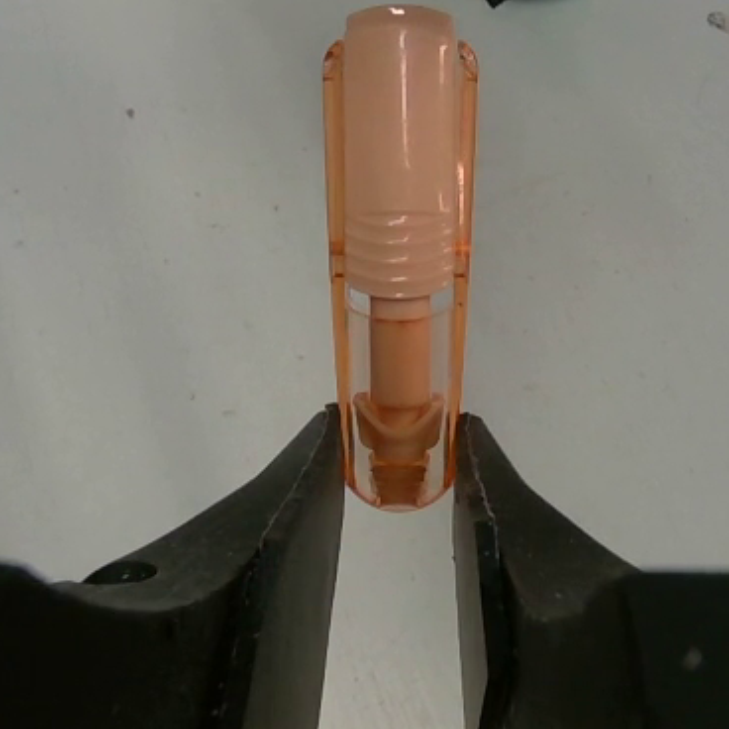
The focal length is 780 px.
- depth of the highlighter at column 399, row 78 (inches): 5.0
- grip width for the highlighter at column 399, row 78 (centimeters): 2.4
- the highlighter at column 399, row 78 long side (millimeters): 87
